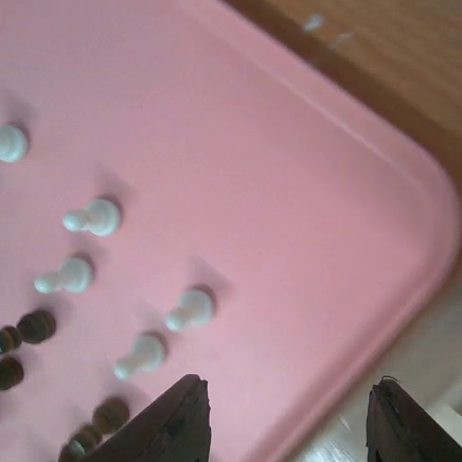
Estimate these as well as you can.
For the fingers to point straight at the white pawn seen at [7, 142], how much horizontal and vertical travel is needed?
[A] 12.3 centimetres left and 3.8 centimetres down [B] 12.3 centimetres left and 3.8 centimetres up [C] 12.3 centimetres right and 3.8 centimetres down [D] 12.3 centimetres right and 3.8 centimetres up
[B] 12.3 centimetres left and 3.8 centimetres up
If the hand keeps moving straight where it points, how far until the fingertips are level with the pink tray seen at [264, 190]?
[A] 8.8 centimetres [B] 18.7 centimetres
[A] 8.8 centimetres
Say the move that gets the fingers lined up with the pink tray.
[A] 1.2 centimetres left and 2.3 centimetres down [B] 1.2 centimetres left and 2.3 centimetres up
[B] 1.2 centimetres left and 2.3 centimetres up
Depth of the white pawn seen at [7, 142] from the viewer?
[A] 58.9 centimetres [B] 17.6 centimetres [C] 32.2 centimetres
[B] 17.6 centimetres
